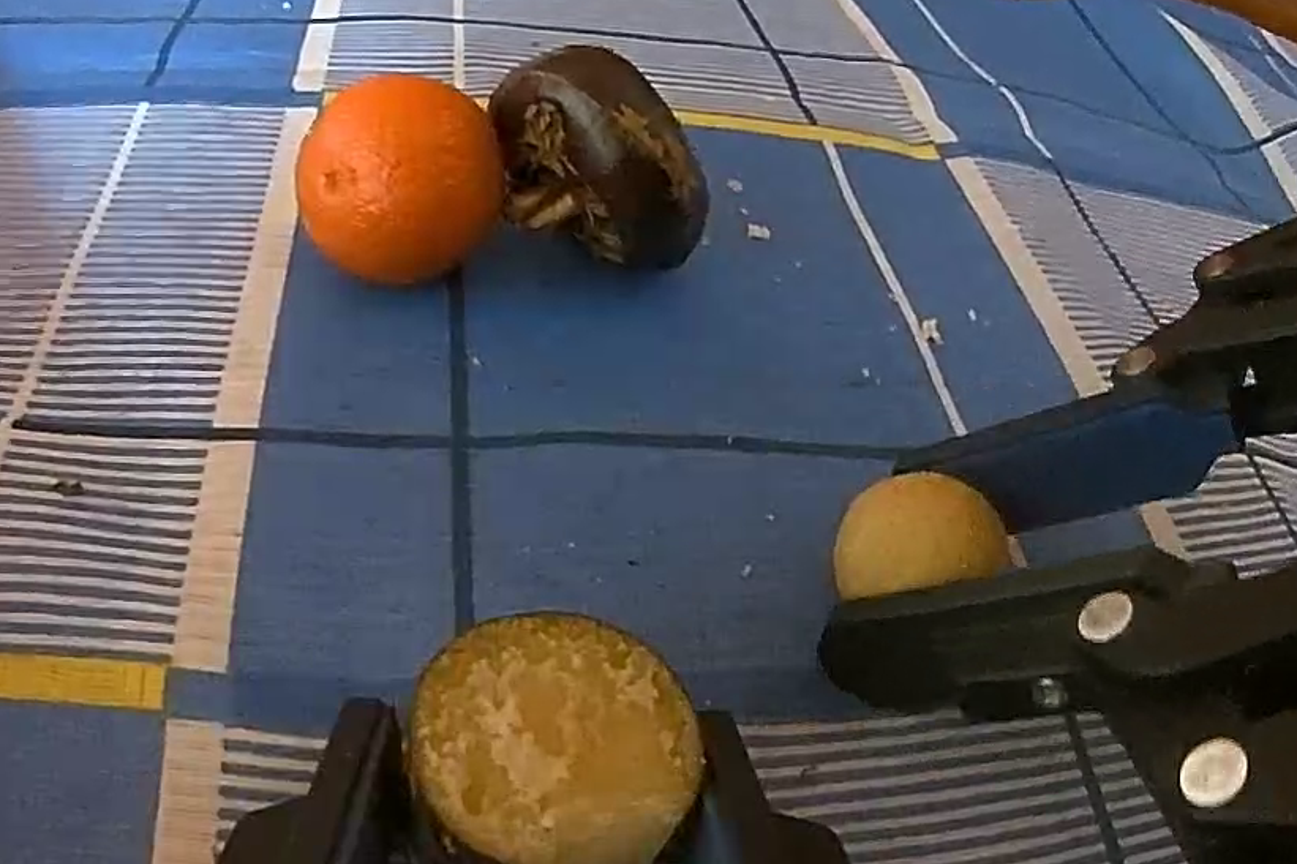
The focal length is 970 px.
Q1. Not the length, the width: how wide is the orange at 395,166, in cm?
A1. 3.8 centimeters

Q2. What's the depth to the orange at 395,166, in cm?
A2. 16.1 centimeters

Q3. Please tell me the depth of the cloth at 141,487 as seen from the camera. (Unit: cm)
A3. 14.5 centimeters

